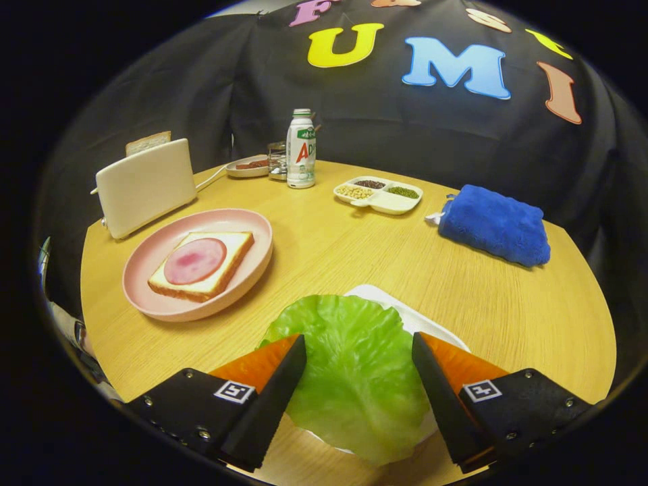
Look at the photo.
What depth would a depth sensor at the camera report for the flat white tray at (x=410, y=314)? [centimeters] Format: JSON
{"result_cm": 17.4}

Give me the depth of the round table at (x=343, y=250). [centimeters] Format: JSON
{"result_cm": 30.0}

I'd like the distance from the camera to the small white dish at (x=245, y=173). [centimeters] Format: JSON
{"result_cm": 58.3}

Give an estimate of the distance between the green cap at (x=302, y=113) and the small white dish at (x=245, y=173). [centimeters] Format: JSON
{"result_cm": 26.9}

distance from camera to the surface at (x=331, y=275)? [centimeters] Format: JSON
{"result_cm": 25.5}

